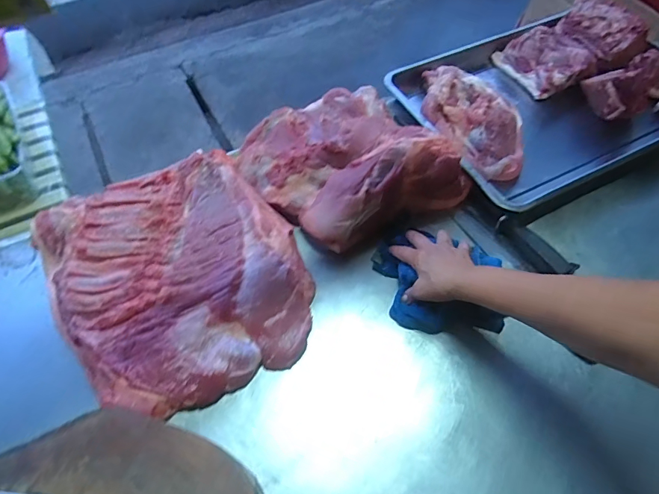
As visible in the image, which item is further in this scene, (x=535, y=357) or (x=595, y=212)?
(x=595, y=212)

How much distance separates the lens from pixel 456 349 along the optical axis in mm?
593

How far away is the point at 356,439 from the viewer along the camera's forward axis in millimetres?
535

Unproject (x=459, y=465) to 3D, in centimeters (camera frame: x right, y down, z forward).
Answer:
(16.0, 26.8, 51.5)

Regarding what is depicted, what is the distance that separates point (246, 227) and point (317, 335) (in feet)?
0.630

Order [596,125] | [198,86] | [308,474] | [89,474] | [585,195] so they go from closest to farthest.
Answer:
1. [89,474]
2. [308,474]
3. [585,195]
4. [596,125]
5. [198,86]

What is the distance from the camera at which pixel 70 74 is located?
2.130m

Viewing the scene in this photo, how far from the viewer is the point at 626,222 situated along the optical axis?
0.704 metres

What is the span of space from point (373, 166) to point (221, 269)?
0.277m

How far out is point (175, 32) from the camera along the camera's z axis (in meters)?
2.458

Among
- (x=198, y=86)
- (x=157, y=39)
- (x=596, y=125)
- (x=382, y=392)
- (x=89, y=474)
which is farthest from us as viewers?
(x=157, y=39)

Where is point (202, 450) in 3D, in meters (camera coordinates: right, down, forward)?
(-0.132, 0.212, 0.438)

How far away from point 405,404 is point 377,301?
15.0cm

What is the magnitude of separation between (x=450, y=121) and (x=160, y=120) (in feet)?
5.375

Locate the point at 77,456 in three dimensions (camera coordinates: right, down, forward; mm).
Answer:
(-255, 212, 426)

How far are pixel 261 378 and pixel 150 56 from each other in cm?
227.0

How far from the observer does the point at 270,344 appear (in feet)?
1.856

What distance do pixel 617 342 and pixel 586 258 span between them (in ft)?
1.112

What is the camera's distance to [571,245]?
67.3cm

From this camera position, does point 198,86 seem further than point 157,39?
No

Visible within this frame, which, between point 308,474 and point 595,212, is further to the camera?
point 595,212

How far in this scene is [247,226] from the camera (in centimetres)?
63.1

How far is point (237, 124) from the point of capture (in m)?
1.866
